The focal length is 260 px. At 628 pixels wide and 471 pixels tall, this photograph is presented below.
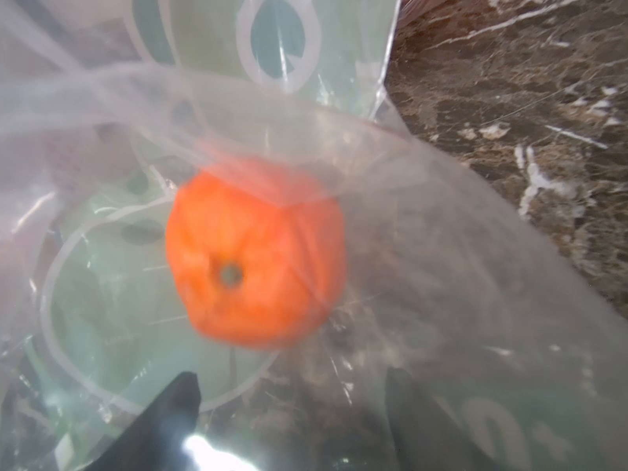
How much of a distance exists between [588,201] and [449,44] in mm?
153

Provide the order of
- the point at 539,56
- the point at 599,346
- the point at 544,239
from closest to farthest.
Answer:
the point at 599,346 → the point at 544,239 → the point at 539,56

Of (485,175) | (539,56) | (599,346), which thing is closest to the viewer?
(599,346)

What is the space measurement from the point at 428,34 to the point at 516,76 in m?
0.083

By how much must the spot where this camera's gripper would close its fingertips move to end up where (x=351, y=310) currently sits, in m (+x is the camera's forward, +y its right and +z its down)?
(0.060, 0.029, -0.010)

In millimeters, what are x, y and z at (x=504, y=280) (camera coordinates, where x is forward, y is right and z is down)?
(147, 98, 22)

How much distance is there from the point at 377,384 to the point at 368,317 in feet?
0.102

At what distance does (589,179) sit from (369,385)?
6.22 inches

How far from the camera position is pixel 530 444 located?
0.117 m

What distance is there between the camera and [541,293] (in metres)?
0.140

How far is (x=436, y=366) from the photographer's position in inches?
5.33

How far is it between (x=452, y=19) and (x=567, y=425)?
27.5 cm

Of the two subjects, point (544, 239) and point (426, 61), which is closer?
point (544, 239)

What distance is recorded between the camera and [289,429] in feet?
0.449

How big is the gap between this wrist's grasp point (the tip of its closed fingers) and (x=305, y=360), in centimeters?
5.6

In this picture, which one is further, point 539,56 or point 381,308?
point 539,56

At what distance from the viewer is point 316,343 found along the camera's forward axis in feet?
0.498

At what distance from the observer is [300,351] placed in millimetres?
152

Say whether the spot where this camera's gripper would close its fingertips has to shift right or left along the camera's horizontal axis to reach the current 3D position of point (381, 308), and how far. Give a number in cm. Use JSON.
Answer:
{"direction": "right", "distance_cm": 4.5}

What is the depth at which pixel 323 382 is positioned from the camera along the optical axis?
0.143m

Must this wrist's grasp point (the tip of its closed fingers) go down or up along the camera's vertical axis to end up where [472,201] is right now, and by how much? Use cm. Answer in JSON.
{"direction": "up", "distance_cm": 6.9}

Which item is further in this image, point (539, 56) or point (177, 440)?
point (539, 56)

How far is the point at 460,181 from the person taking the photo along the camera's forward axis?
0.570 feet

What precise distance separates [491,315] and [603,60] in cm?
17.9

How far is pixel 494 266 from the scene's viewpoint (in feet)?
0.494

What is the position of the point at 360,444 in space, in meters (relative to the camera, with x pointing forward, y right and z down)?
(0.128, 0.021, 0.093)

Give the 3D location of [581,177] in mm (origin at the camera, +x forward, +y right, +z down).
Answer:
(158, 146, -30)
